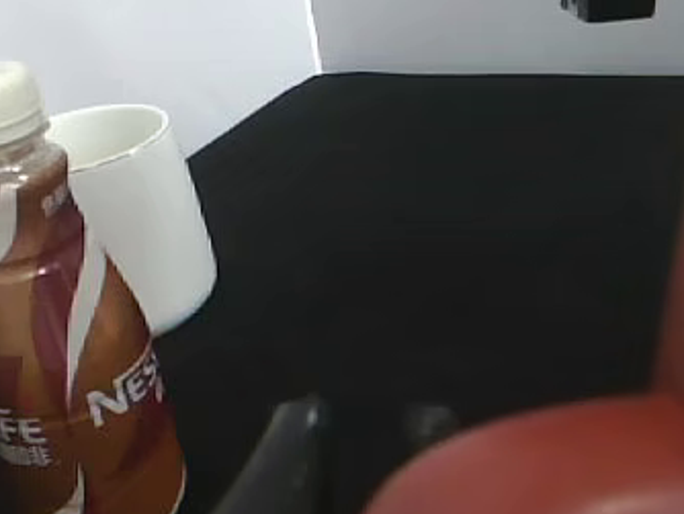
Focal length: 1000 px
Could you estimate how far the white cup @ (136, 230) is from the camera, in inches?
17.6 in.
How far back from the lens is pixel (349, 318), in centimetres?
44.9 cm.
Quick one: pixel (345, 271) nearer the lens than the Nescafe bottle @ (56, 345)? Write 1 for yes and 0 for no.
0
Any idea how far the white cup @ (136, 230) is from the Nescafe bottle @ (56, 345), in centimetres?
14.5 cm.
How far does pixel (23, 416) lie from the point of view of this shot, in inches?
12.3 in.
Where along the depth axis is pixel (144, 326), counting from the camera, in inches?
13.3 in.
